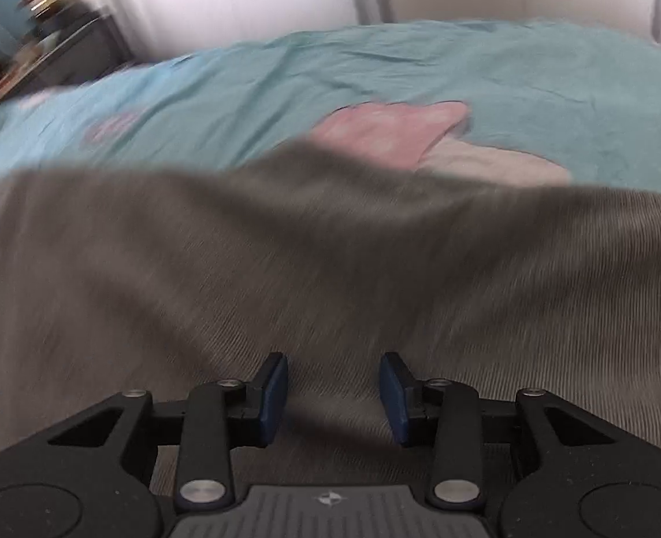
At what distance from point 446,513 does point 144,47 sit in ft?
5.503

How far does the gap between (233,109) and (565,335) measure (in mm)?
299

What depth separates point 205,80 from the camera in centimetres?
37.9

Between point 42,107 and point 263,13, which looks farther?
point 263,13

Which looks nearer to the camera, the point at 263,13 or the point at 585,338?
the point at 585,338

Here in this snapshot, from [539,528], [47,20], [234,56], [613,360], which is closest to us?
[539,528]

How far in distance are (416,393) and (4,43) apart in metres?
1.643

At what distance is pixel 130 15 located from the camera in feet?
3.956

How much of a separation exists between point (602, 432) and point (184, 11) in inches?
60.01

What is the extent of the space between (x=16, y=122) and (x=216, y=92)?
16.78 inches

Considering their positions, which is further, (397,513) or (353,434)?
(353,434)

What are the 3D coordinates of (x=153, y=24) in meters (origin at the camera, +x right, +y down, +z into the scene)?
(-0.612, -0.844, 1.245)

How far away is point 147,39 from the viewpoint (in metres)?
1.299

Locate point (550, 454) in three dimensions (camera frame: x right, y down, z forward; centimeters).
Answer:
(3.7, 3.1, 6.2)

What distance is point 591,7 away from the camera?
0.875 metres

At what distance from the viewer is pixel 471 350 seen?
126 mm

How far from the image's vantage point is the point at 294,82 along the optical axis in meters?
0.334

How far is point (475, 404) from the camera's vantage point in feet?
0.276

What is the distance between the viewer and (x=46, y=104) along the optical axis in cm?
51.6

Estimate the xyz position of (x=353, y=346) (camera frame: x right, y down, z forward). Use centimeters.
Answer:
(0.7, 2.4, 13.4)

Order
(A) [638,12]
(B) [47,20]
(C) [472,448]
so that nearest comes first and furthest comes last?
(C) [472,448], (A) [638,12], (B) [47,20]

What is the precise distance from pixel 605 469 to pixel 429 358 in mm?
76

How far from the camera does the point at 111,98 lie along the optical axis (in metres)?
0.445
